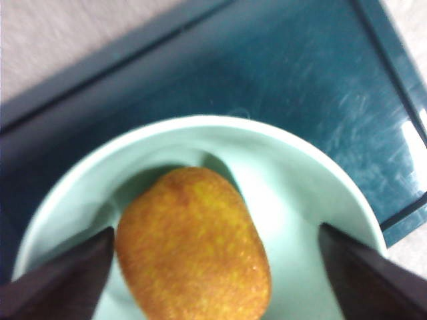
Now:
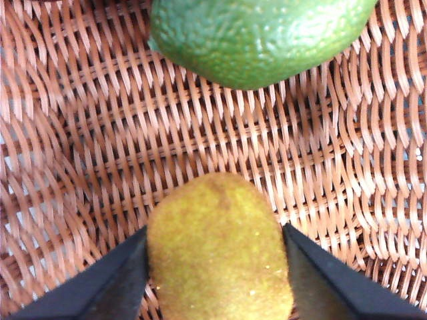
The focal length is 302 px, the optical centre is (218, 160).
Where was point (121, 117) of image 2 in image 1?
out of view
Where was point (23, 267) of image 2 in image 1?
out of view
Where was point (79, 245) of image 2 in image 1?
out of view
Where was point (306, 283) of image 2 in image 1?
on the gripper
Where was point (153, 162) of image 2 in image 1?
out of view
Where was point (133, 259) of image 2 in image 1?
on the gripper
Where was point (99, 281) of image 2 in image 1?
on the gripper
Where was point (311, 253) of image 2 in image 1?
on the gripper
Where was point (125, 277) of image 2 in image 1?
on the gripper
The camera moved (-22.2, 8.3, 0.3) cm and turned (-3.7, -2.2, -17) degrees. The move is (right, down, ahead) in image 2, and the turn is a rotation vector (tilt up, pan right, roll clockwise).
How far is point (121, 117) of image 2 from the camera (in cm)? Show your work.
Match in image 1: out of view, so can't triangulate
Estimated depth ≈ 14.9 cm
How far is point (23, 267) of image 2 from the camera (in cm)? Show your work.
Match in image 1: out of view, so can't triangulate
Estimated depth ≈ 12.0 cm
